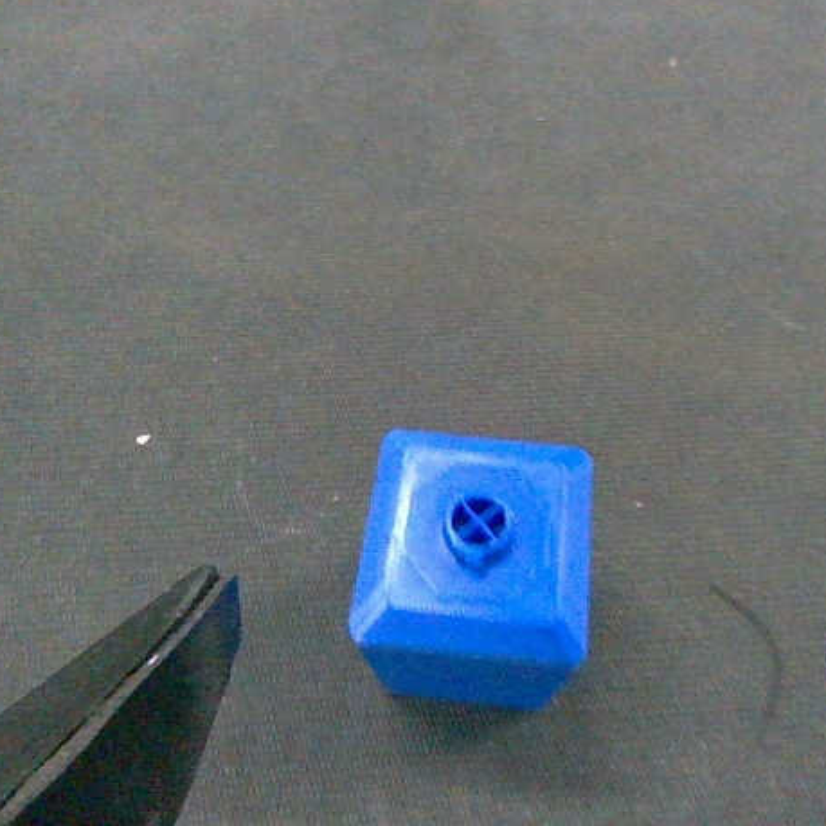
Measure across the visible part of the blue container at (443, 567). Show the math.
Actual size ~ 4.5 cm
Edges: (362, 559), (590, 582)
Apparent size = sqrt((590 - 362)**2 + (582 - 559)**2) = 229 px
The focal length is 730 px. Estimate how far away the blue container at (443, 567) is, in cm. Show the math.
Depth = focal length * actual size / apparent size = 730 * 4.5 / 229 = 14.3 cm
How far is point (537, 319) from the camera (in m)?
0.262
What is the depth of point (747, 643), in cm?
20.4
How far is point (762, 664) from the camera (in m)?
0.201
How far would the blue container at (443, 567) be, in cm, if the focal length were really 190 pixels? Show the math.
Depth = focal length * actual size / apparent size = 190 * 4.5 / 229 = 3.7 cm
